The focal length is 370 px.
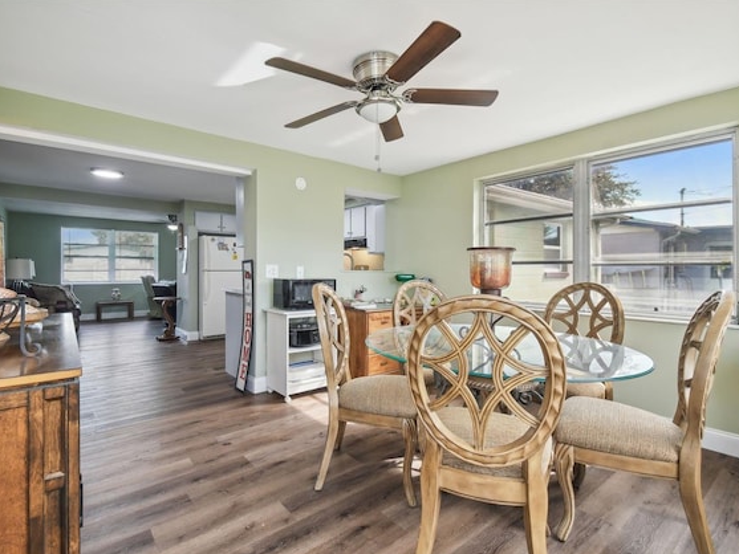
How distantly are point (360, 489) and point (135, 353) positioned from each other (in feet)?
14.7

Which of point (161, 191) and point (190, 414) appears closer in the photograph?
point (190, 414)

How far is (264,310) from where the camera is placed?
3644 millimetres

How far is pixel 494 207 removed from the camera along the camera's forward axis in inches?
157

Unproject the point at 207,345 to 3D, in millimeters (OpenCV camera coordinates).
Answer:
(-2554, 1072, 5787)

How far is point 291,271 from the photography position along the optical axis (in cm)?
384

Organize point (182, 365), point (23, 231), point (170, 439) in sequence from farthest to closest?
1. point (23, 231)
2. point (182, 365)
3. point (170, 439)

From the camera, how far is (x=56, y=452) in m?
0.98

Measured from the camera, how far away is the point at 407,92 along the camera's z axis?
80.0 inches

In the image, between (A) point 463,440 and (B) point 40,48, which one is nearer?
(A) point 463,440

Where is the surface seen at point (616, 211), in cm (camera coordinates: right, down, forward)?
(199, -53, 312)

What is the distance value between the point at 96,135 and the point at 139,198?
14.6 feet

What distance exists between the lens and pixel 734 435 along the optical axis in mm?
2535

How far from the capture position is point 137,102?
8.80 feet

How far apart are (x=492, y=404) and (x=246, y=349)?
291cm

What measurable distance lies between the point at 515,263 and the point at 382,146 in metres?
1.76

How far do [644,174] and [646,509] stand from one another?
2380mm

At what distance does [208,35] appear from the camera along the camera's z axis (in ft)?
6.27

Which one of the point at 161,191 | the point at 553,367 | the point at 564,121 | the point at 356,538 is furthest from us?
the point at 161,191

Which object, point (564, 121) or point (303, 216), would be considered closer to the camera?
point (564, 121)

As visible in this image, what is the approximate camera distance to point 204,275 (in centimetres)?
616

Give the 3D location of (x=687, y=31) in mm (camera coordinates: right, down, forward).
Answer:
(1591, -1234, 1947)

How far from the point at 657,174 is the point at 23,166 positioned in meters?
6.78
